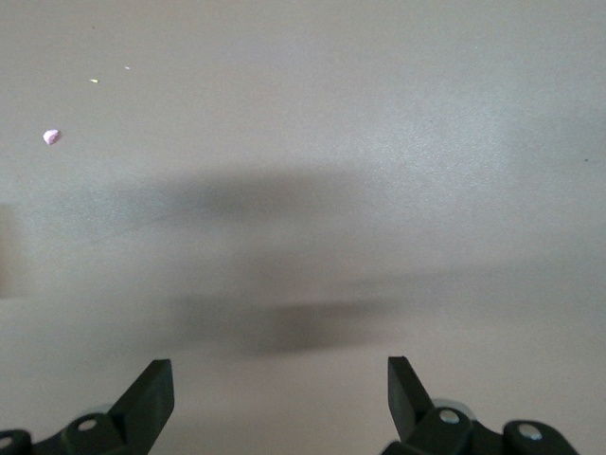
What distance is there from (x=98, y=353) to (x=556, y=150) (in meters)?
0.320

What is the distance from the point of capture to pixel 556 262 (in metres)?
0.218

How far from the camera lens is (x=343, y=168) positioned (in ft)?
0.726

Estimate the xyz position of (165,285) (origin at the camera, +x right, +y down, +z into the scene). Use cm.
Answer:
(-9.2, 3.7, 24.1)

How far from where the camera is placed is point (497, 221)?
8.57 inches

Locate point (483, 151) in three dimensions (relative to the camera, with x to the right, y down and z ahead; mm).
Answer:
(104, -45, 213)

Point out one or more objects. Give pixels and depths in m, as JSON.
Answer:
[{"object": "table", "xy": [303, 113], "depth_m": 0.219}]

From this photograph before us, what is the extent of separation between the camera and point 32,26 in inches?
8.89

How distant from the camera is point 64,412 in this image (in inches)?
10.26

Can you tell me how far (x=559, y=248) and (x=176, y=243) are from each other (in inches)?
9.28

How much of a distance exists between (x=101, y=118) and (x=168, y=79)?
0.164ft

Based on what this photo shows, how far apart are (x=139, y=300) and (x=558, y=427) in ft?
0.930

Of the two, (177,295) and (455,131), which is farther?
(177,295)

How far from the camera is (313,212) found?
226 mm

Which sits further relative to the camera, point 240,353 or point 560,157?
point 240,353

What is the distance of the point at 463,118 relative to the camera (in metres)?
0.212

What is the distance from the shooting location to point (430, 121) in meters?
0.213
